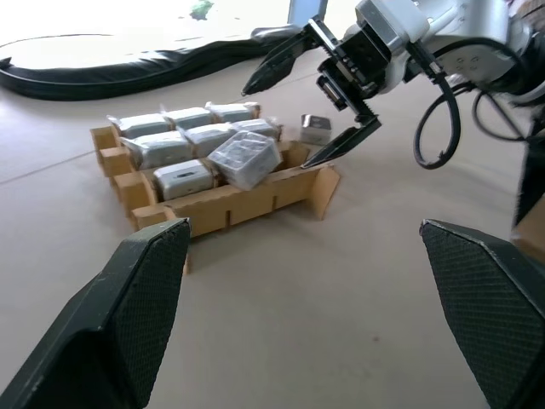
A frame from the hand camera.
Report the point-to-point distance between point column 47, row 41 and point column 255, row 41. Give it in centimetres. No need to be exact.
34 cm
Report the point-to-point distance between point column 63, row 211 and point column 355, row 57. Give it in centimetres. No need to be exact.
26 cm
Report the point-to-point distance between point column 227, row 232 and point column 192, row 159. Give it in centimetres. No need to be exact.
7 cm
